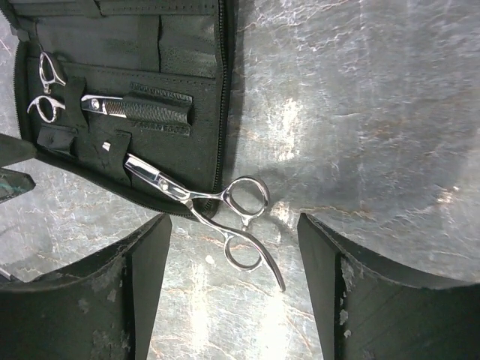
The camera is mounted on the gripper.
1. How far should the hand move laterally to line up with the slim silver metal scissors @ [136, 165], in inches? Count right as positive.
-2.8
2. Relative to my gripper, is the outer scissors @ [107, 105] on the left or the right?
left
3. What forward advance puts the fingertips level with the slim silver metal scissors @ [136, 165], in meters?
0.063
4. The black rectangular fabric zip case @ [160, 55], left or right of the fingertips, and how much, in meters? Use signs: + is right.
-0.046
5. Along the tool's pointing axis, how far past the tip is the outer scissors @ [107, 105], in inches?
3.7
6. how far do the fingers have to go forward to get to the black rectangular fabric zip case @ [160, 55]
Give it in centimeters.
9.8
